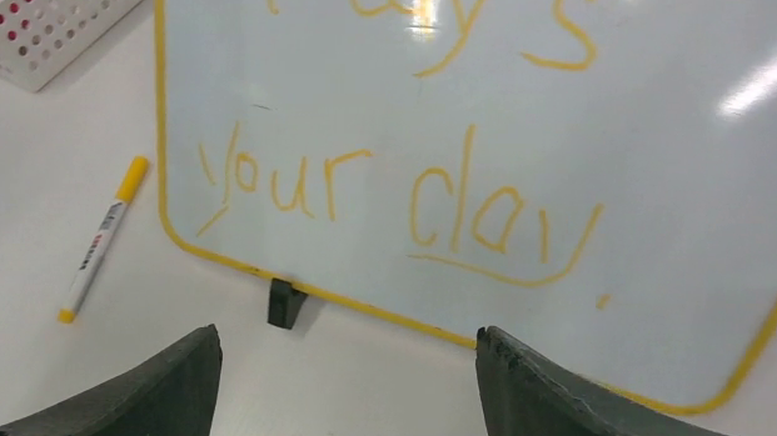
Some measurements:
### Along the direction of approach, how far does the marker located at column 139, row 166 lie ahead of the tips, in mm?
253

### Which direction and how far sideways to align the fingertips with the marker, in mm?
left: 166

